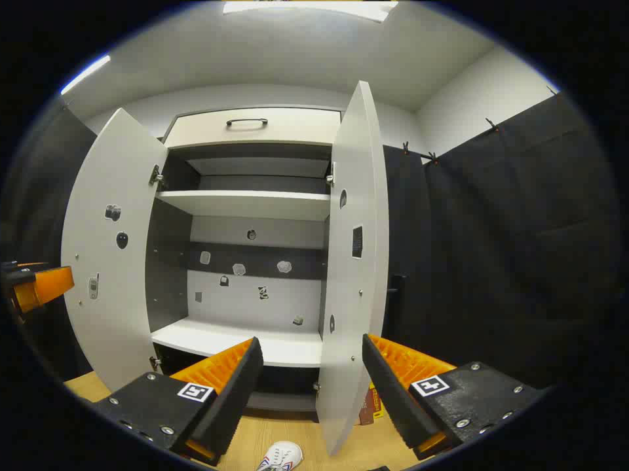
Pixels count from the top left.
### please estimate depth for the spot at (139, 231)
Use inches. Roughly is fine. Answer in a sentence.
As far as I can tell, the spot at (139, 231) is 15 inches from the camera.

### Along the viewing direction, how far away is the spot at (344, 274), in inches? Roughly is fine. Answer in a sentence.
In this image, the depth of the spot at (344, 274) is roughly 12 inches.

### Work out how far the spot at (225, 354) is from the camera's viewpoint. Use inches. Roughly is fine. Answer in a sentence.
The distance between the lens and the spot at (225, 354) is 4 inches.

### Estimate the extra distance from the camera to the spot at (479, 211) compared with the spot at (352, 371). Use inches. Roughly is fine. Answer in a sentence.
The front-to-back separation from the spot at (352, 371) back to the spot at (479, 211) is 21 inches.

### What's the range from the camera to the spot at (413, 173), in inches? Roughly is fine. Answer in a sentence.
The camera sees the spot at (413, 173) at a depth of 41 inches.

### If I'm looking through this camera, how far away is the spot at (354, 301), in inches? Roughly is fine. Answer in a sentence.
The image puts the spot at (354, 301) at a depth of 9 inches.

